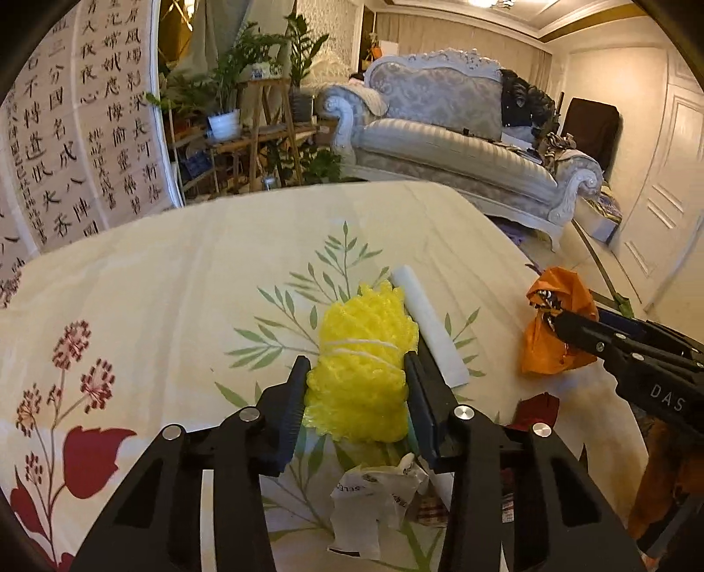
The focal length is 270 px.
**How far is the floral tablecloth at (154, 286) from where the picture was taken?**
185mm

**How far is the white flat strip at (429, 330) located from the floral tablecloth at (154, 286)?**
222mm

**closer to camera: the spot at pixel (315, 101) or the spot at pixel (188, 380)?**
The spot at pixel (188, 380)

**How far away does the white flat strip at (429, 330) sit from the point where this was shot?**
165mm

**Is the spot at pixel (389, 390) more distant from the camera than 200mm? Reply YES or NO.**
NO

